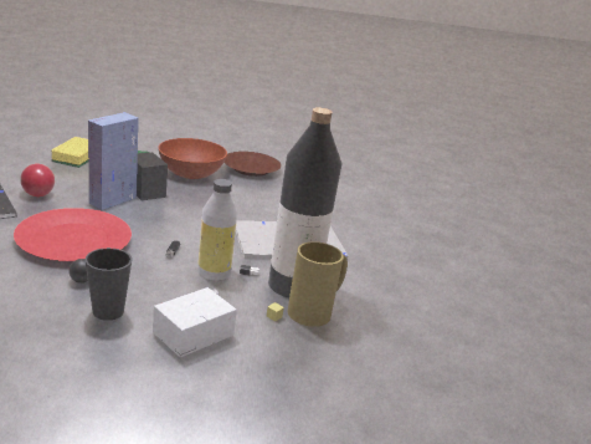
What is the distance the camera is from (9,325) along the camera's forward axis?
35.29 inches

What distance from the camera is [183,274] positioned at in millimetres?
1093

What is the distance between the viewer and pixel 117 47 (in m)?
2.580

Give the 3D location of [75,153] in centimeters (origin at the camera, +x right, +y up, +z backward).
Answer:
(-50.1, 15.5, -143.5)

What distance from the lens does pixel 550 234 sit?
147.9 cm

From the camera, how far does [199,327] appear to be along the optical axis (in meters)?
0.892

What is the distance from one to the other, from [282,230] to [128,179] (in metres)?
0.426

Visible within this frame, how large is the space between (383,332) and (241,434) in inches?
13.10

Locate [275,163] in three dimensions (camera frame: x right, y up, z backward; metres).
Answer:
(-0.052, 0.145, -1.598)

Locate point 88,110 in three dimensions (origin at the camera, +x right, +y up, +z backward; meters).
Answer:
(-0.594, 0.321, -1.822)

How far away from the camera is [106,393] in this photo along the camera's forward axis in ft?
2.633

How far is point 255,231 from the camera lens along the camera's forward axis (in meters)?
1.254

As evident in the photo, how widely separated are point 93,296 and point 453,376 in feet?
1.781

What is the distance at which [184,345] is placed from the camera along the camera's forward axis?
2.901 ft

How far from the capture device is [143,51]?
258.1 cm

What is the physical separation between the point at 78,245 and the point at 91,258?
20.5 cm

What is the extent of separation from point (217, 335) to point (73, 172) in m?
0.678

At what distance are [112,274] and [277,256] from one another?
11.13 inches
